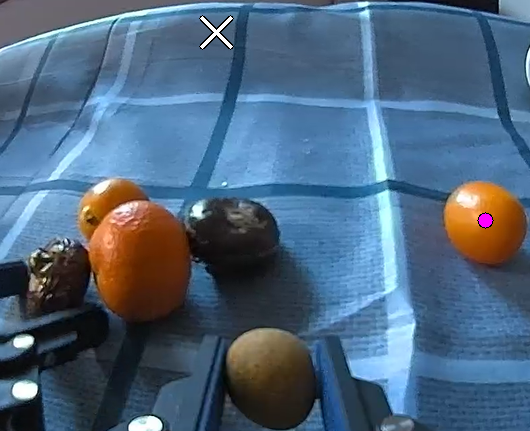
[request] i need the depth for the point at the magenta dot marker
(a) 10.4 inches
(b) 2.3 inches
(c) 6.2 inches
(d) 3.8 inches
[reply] (c) 6.2 inches
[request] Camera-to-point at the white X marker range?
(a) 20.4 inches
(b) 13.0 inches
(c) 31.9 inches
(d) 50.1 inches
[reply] (b) 13.0 inches
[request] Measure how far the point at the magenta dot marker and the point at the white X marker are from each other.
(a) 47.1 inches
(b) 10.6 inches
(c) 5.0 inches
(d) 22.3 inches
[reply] (b) 10.6 inches
